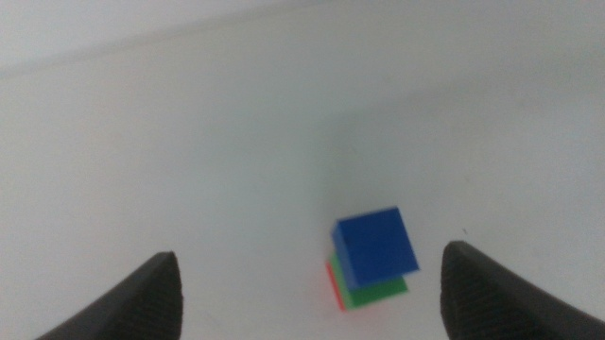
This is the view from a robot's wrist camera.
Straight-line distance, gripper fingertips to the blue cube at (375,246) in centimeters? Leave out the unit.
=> 21.7
